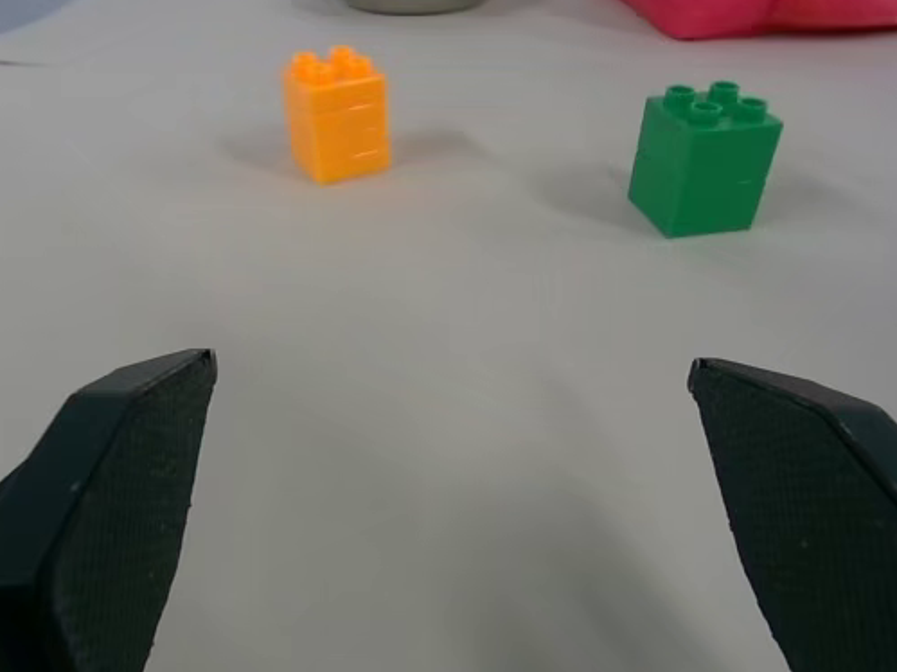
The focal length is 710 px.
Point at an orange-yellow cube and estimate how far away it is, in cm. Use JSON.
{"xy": [335, 114], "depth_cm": 26.7}
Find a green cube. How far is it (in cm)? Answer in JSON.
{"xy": [705, 159], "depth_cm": 22.2}
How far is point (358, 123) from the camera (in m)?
0.27
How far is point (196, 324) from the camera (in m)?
0.20
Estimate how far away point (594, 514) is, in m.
0.14
